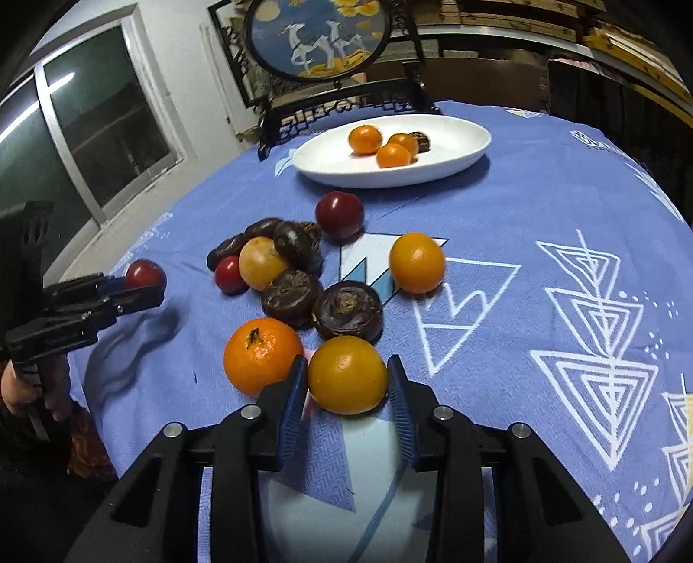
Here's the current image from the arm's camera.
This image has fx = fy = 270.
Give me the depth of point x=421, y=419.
About 3.0 inches
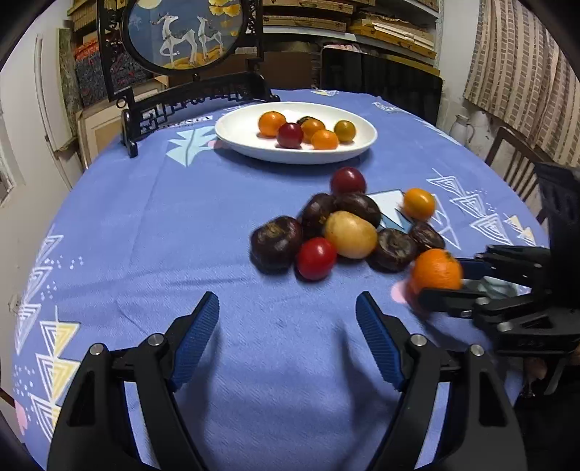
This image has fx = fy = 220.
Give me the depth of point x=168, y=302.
About 5.8 inches
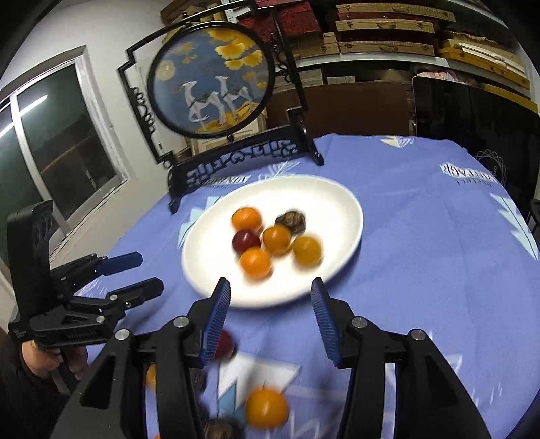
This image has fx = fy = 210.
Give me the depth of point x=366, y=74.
About 32.2 inches
